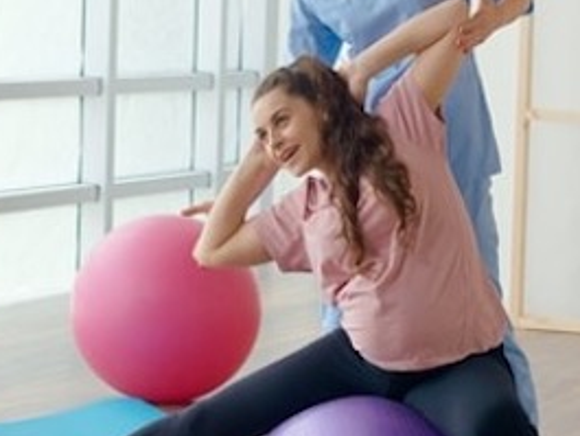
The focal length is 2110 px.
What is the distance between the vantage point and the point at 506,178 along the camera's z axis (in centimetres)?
705

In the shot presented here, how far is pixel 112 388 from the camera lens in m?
5.58

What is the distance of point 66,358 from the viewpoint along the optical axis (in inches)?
244

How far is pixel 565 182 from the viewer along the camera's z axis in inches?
271

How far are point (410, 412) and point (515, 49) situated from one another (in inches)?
133

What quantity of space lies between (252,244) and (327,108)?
343 millimetres

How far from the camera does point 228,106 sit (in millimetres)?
8466

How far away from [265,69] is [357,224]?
484cm

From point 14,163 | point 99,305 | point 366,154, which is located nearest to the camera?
point 366,154

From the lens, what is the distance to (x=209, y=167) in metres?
8.37

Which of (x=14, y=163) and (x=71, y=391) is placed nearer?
(x=71, y=391)

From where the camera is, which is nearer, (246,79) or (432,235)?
(432,235)

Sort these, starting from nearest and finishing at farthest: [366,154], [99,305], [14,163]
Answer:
[366,154] < [99,305] < [14,163]

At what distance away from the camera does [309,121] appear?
3.69 meters

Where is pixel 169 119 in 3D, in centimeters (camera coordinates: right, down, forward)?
(-47, -38, 822)

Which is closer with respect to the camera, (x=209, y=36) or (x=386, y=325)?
(x=386, y=325)

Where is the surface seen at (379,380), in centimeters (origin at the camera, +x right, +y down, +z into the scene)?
(16, 29, 384)

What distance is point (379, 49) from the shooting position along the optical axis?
12.8 feet

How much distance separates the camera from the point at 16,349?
6322mm

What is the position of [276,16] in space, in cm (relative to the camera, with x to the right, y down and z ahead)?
(-5, -81, 847)

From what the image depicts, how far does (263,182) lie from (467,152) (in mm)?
512

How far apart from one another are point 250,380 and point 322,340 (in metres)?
0.16

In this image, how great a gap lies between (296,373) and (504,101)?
3.26m
